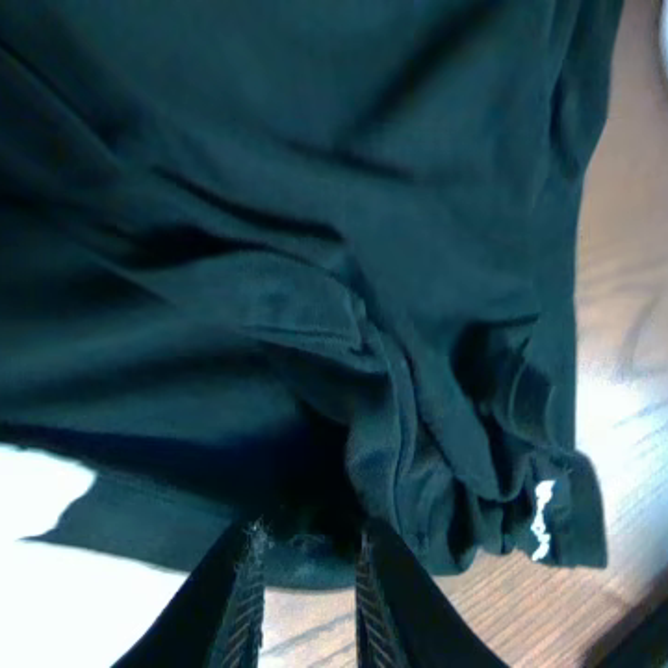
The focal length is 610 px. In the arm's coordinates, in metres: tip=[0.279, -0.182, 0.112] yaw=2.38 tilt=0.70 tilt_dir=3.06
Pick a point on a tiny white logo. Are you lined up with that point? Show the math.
Tiny white logo: pixel (544, 488)
Spot straight below the gripper: (109, 437)
Offset right in the picture ≈ 0.201 m
Offset up in the picture ≈ -0.045 m
Picture right, in the arm's axes = (cos(yaw), sin(yaw)) = (cos(2.38), sin(2.38)) = (-0.724, 0.690)
Picture up, in the arm's axes = (-sin(yaw), cos(yaw)) = (-0.690, -0.724)
Move = offset right × picture right + offset up × picture up = 0.201 × (-0.724, 0.690) + (-0.045) × (-0.690, -0.724) = (-0.114, 0.171) m
New position = tip + move = (0.279, -0.182) + (-0.114, 0.171) = (0.165, -0.011) m
Distance to move = √((-0.114)² + 0.171²) = 0.206 m
Lined up (within 0.02 m)? 0.206 ≥ 0.02, so no
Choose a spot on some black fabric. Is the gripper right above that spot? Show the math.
Black fabric: pixel (156, 232)
Spot straight below the gripper: (109, 437)
Offset right in the picture ≈ 0.013 m
Offset up in the picture ≈ 0.061 m
Picture right, in the arm's axes = (cos(yaw), sin(yaw)) = (cos(2.38), sin(2.38)) = (-0.724, 0.690)
Picture up, in the arm's axes = (-sin(yaw), cos(yaw)) = (-0.690, -0.724)
Move = offset right × picture right + offset up × picture up = 0.013 × (-0.724, 0.690) + 0.061 × (-0.690, -0.724) = (-0.052, -0.035) m
New position = tip + move = (0.279, -0.182) + (-0.052, -0.035) = (0.227, -0.217) m
Distance to move = √((-0.052)² + (-0.035)²) = 0.063 m
Lined up (within 0.02 m)? 0.063 ≥ 0.02, so no
